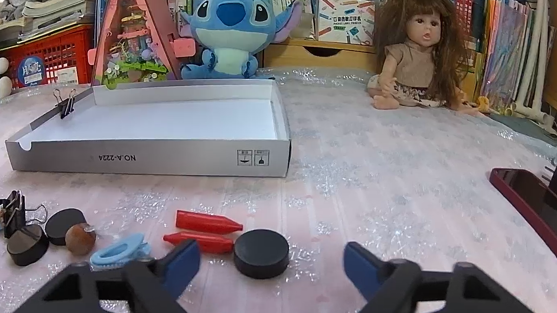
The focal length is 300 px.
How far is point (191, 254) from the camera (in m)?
0.117
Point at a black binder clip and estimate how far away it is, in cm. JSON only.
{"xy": [66, 106], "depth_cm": 34.4}
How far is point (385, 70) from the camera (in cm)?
49.8
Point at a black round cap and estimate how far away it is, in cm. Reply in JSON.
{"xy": [261, 253], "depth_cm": 17.3}
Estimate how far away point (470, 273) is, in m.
0.075
